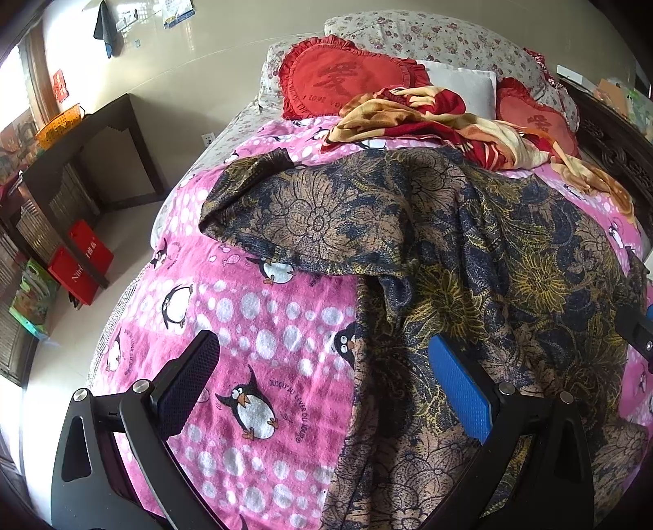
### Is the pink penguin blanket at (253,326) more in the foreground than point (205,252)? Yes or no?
yes

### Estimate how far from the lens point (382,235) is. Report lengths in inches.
The depth is 8.1 in.

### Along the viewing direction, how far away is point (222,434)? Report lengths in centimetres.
About 15.7 cm from the camera.

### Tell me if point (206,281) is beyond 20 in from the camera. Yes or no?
no

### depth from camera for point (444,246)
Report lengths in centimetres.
It's roughly 22.1 cm from the lens.

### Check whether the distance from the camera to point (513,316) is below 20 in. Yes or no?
yes

